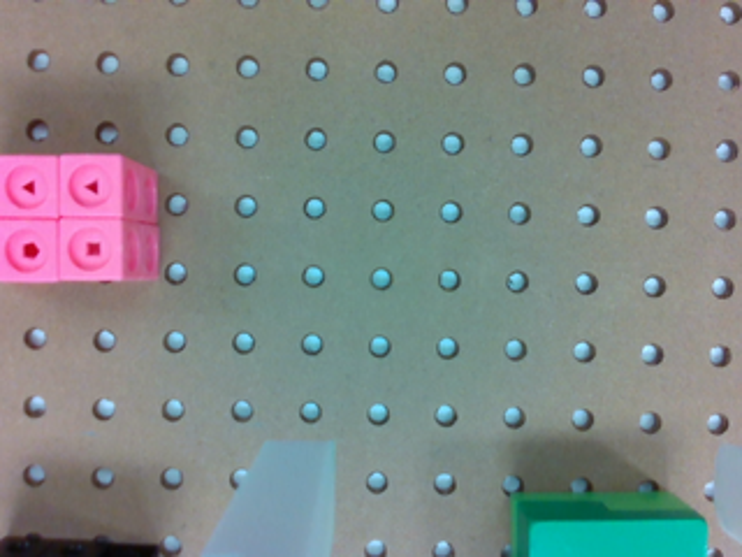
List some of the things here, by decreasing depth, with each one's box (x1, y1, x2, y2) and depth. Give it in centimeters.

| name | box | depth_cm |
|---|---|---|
| green block | [510, 492, 707, 557] | 23.6 |
| pink cube block | [0, 218, 60, 283] | 23.3 |
| pink cube block | [58, 218, 160, 281] | 23.1 |
| pink cube block | [0, 155, 60, 218] | 22.9 |
| pink cube block | [60, 153, 158, 223] | 22.8 |

